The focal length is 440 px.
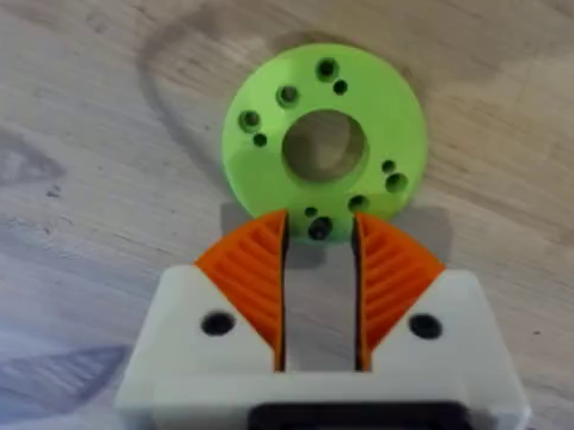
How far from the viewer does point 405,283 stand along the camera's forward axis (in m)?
0.133

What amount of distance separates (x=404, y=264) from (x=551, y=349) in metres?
0.167

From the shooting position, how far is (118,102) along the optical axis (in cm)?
20.3

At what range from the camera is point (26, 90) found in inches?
7.97

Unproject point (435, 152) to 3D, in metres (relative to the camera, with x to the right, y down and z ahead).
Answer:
(0.072, -0.030, 0.208)

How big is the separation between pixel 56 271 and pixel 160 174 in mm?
79

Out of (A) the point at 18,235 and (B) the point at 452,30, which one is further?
(A) the point at 18,235

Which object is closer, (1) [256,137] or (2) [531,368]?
(1) [256,137]

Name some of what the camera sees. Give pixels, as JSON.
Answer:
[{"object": "faint ring-shaped stain", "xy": [209, 49]}]

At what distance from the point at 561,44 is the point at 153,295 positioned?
0.234 meters

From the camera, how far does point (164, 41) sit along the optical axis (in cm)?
19.4

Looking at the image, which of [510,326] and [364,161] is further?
[510,326]

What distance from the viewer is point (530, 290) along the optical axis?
0.234 meters

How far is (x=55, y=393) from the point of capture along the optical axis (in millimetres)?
261

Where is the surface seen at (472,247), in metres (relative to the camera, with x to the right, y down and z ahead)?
(0.098, 0.017, 0.226)

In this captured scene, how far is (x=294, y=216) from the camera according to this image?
20.9cm

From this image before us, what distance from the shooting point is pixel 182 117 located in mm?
205

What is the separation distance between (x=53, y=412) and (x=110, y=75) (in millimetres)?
201
